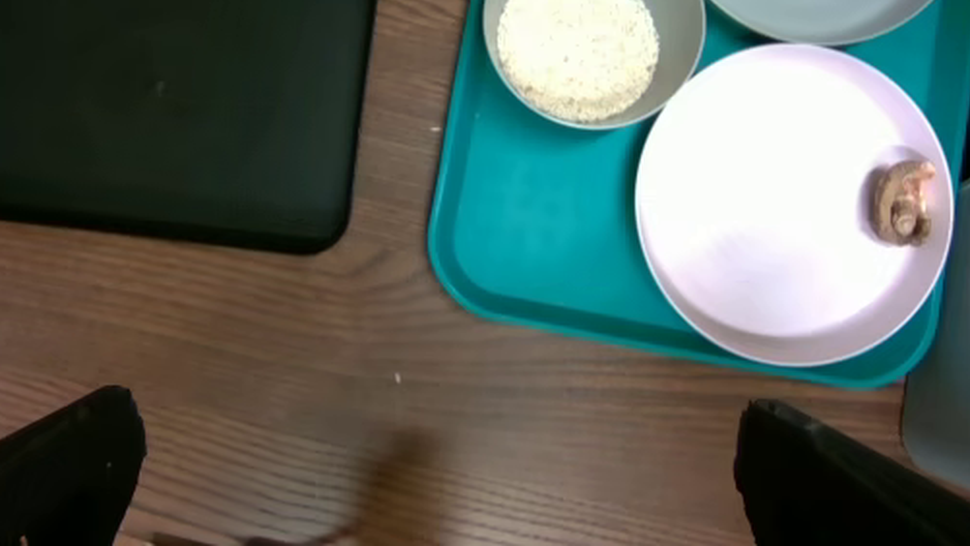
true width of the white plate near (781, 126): 18.0 centimeters
